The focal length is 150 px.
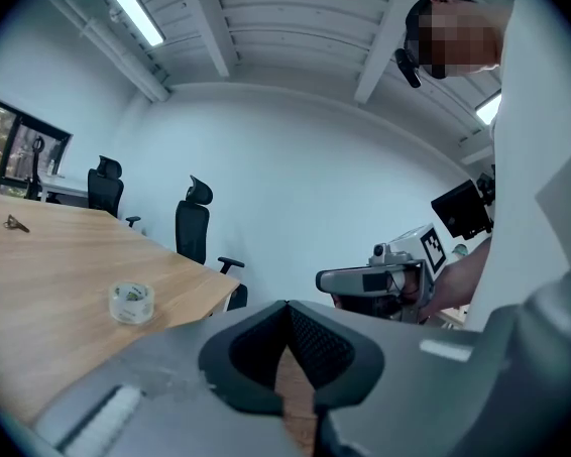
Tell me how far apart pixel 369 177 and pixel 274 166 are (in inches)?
39.95

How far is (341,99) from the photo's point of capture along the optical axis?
4.364 feet

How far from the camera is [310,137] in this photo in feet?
4.787

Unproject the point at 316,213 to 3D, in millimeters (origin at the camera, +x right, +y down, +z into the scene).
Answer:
(302, -147, 1467)

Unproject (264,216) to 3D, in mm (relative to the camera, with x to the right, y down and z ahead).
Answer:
(-201, -117, 1464)

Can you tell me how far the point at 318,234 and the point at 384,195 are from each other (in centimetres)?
86.7

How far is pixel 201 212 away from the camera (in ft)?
3.397

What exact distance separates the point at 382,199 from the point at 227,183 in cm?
165.4

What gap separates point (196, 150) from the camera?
4.765ft

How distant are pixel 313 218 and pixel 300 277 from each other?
1.973 feet

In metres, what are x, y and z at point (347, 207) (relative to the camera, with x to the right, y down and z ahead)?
(0.627, -0.211, 1.469)

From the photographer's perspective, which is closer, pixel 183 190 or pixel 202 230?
pixel 202 230

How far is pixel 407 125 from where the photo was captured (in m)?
1.335

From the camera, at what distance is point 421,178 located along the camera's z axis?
1467 millimetres

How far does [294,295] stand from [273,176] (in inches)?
47.80

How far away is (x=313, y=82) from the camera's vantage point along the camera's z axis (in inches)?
52.37

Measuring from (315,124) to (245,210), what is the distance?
47.58 inches

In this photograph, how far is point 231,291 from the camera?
1.857 ft

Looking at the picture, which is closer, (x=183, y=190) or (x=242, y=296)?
(x=242, y=296)

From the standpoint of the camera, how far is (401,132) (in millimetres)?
1390
